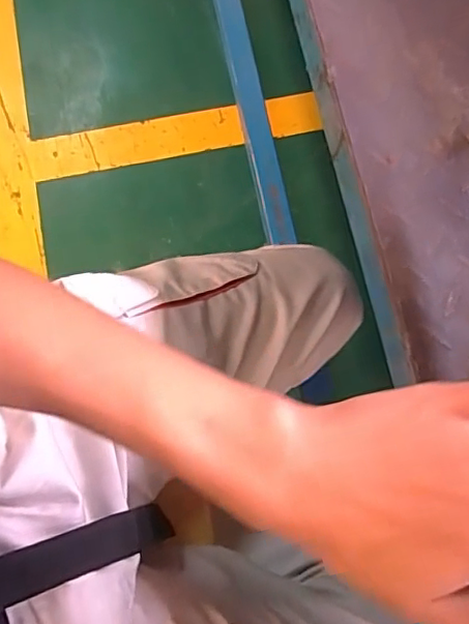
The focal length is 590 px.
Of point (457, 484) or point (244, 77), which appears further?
point (244, 77)

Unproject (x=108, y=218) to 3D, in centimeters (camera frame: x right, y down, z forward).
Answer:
(-23.5, -17.4, 107.4)

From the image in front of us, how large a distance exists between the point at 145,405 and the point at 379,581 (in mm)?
128

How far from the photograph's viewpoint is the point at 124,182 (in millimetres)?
1075

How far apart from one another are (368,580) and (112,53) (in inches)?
43.70

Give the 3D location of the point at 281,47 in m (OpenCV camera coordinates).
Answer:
(0.093, -0.526, 1.109)

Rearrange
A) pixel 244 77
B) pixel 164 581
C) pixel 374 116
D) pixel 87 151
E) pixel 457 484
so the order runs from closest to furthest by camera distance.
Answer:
pixel 457 484 → pixel 374 116 → pixel 164 581 → pixel 244 77 → pixel 87 151

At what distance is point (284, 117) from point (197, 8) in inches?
12.19

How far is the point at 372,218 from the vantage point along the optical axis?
38.5cm

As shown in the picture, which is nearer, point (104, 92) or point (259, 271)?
point (259, 271)

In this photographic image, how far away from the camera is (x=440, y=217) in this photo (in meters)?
0.389

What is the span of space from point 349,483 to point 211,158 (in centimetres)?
89.5

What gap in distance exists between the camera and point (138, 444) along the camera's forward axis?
281 millimetres

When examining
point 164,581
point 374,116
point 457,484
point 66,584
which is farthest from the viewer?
point 164,581

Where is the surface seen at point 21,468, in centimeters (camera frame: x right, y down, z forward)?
(-15.4, 11.1, 44.1)

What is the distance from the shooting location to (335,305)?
0.616 metres

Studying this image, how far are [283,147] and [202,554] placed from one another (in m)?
0.749

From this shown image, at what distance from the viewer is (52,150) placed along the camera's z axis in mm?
1070

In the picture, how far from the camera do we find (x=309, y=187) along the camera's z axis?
1073 mm

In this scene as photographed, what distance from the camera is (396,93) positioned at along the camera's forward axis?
0.396 meters

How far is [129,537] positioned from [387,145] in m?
0.345

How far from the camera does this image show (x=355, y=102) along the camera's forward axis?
394 millimetres

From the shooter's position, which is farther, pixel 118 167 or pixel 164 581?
pixel 118 167
